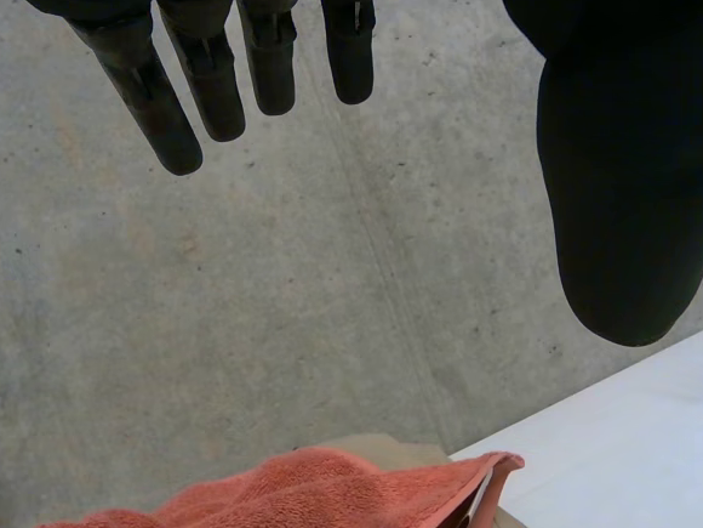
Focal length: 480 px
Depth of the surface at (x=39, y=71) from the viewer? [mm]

623mm

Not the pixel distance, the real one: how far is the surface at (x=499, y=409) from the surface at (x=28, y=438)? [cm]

63.3cm

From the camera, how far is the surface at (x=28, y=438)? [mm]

587mm

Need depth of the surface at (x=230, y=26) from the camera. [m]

0.678m

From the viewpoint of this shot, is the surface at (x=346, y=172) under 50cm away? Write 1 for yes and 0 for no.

0

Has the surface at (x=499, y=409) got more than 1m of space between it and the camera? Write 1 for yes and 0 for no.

0

